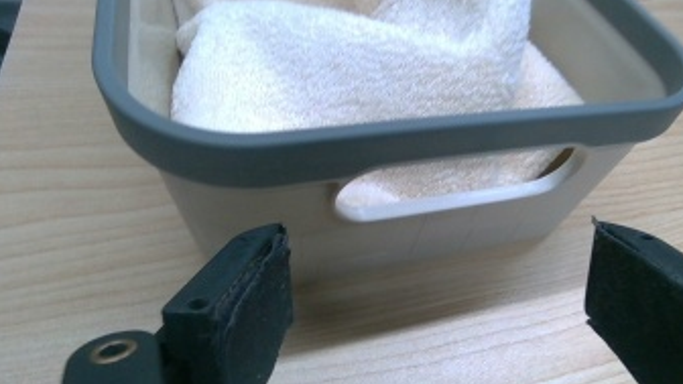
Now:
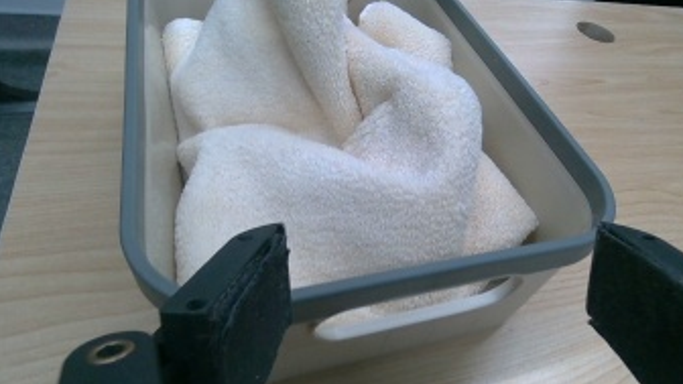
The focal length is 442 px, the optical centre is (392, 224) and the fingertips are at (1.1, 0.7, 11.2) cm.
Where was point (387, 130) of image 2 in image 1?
out of view
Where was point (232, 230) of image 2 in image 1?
[237, 108]
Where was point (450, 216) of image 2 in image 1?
[495, 88]
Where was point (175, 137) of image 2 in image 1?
[175, 24]
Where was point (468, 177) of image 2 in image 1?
[517, 46]
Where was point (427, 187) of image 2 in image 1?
[470, 50]
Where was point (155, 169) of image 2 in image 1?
[147, 47]
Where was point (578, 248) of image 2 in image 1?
[658, 114]
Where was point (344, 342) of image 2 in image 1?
[371, 225]
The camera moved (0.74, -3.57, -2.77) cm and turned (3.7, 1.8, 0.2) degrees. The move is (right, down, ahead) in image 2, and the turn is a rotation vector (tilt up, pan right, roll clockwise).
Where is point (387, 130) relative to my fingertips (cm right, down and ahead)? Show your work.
Same point in image 1: out of view, so can't triangulate
Depth by eye ≈ 20.8 cm
Right of the camera = (x − centre x) × depth ÷ focal length = (387 − 392) × 20.8 ÷ 442 = -0.2 cm
Down from the camera = (y − centre y) × depth ÷ focal length = (130 − 224) × 20.8 ÷ 442 = -4.4 cm
From the fingertips = (right, down, depth) − fingertips = (-0.2, -4.4, 20.8) − (1.1, 0.7, 11.2) = (-1.3, -5.1, 9.6) cm
Between the fingers? no
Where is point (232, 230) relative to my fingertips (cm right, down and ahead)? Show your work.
Same point in image 1: (237, 108)
Lens distortion: small
Corrected for the turn = (237, 108) rotated by (-3.7, -1.8, -0.2) degrees = (223, 137)
Shift in y = 137 − 230 = -93 px
Pixels from centre = 137 − 224 = -87 px
Depth = (focal length × move down − pixels from centre × move ahead) ÷ shift = (442 × (-3.57) − (-87) × (-2.77)) ÷ (-93) = (-1577.94 − 240.99) ÷ (-93) = -1818.93 ÷ (-93) = 19.6 cm
Right of the camera = (x − centre x) × depth ÷ focal length = (232 − 392) × 19.6 ÷ 442 = -7.1 cm
Down from the camera = (y − centre y) × depth ÷ focal length = (230 − 224) × 19.6 ÷ 442 = 0.3 cm
From the fingertips = (right, down, depth) − fingertips = (-7.1, 0.3, 19.6) − (1.1, 0.7, 11.2) = (-8.2, -0.4, 8.4) cm
Between the fingers? no
